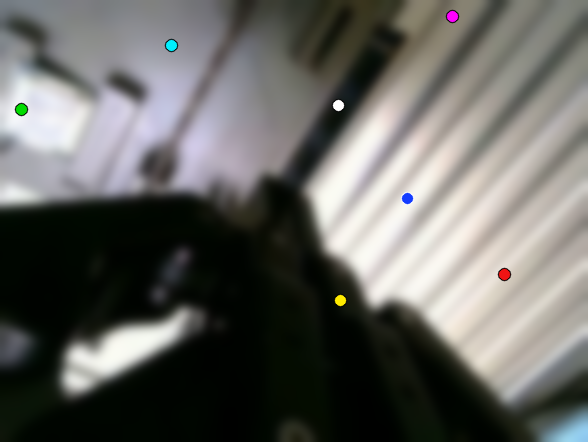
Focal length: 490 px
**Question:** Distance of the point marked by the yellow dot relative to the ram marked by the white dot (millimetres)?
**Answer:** 69 mm

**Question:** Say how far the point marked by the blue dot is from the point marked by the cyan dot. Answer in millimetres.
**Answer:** 140 mm

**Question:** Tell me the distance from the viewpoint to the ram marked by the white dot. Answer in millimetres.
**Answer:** 152 mm

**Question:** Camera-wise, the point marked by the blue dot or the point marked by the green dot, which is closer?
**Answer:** the point marked by the green dot

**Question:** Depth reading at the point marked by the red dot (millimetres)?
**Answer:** 289 mm

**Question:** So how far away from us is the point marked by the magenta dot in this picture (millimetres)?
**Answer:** 220 mm

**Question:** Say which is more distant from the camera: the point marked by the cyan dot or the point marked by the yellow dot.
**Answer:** the point marked by the cyan dot

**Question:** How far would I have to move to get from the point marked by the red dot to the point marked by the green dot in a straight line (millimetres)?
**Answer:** 268 mm

